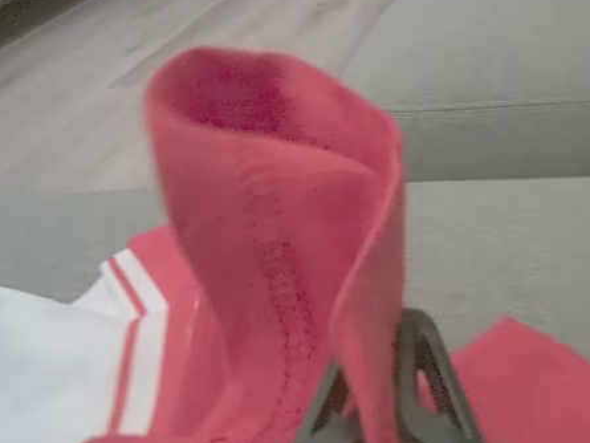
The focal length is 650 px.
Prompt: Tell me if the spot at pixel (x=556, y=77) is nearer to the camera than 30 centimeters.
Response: No

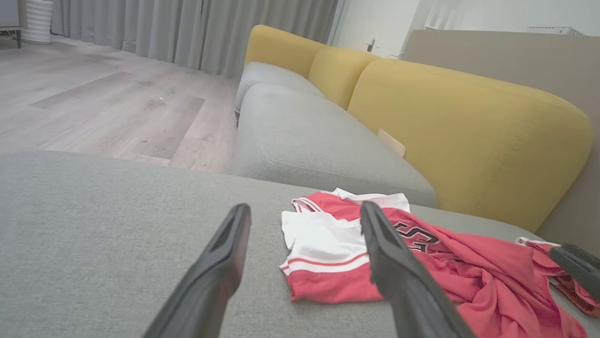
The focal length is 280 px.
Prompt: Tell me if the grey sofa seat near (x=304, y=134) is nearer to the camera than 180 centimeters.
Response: Yes

